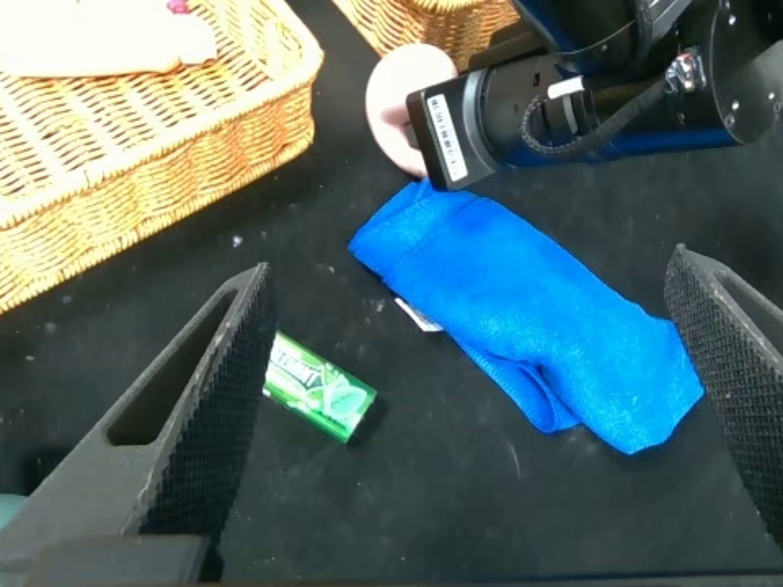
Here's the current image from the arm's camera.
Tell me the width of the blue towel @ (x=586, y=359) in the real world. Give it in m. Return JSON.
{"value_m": 0.082}
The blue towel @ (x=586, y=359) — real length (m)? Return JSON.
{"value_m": 0.197}
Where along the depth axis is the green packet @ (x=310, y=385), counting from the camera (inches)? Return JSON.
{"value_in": 10.5}
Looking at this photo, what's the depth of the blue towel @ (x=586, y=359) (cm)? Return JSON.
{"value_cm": 26.6}
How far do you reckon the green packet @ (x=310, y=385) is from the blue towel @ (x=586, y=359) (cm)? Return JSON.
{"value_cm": 14.0}
